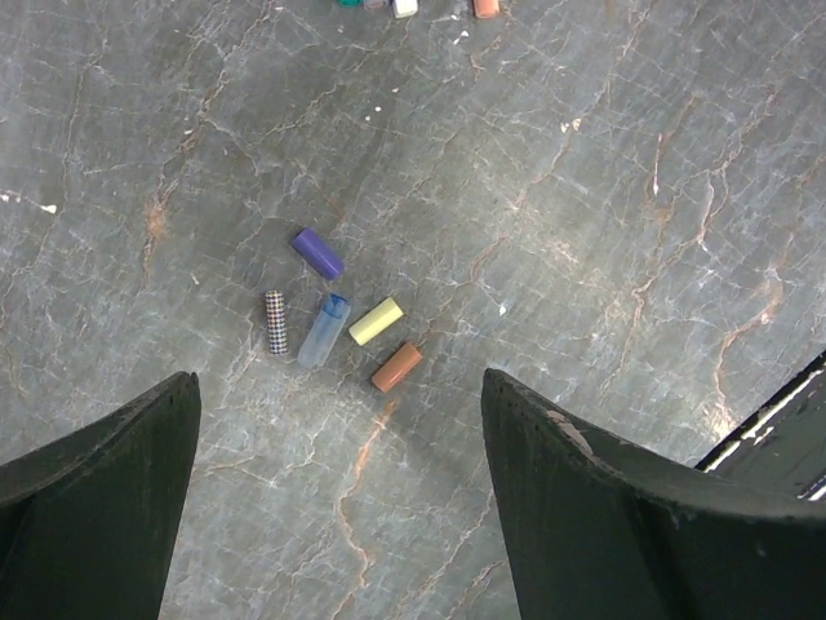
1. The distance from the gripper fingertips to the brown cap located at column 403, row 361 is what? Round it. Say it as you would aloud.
seventeen centimetres
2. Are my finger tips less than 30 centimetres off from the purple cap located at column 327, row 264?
yes
